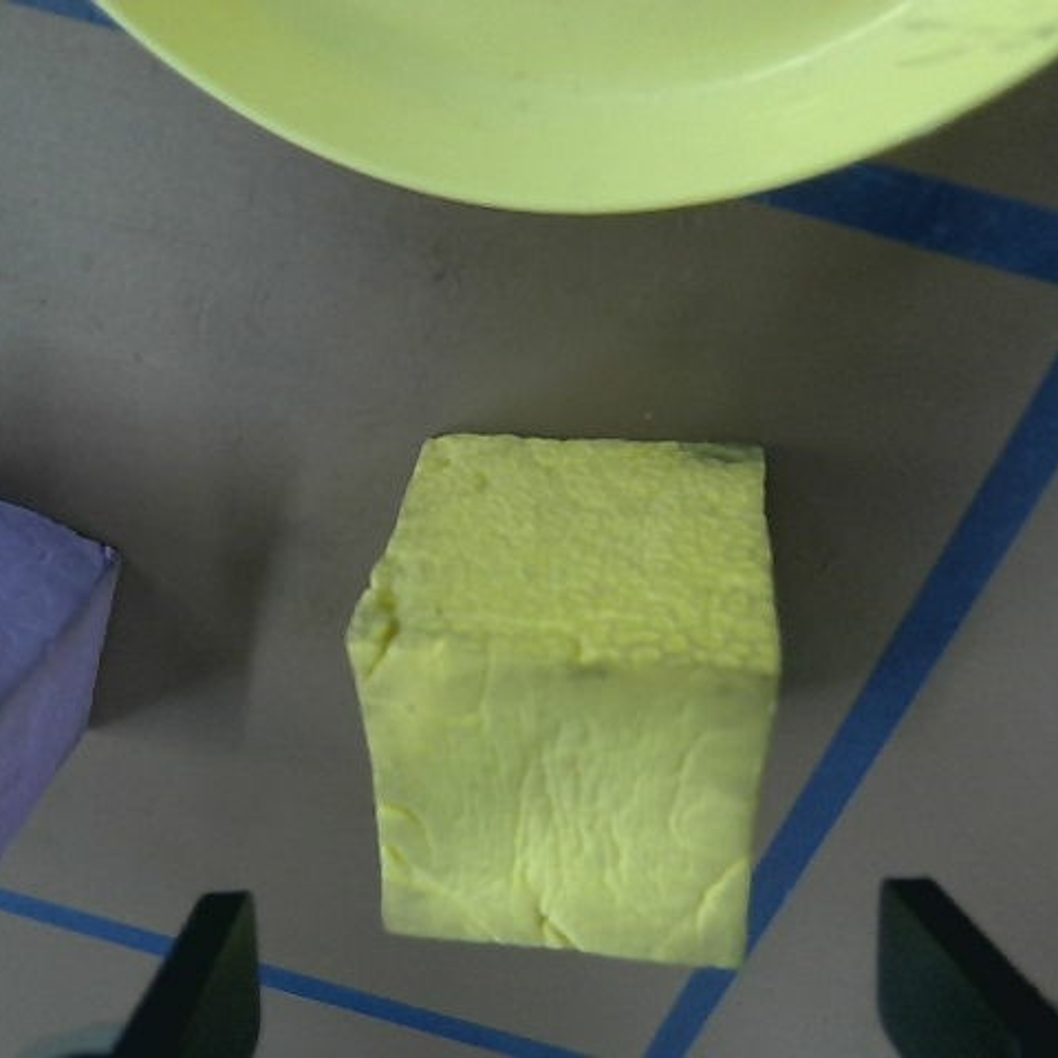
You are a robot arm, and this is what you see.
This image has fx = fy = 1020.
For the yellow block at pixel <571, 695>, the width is 5.6 centimeters.
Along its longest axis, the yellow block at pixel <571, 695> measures 8.4 centimeters.
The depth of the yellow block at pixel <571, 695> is 13.6 centimeters.
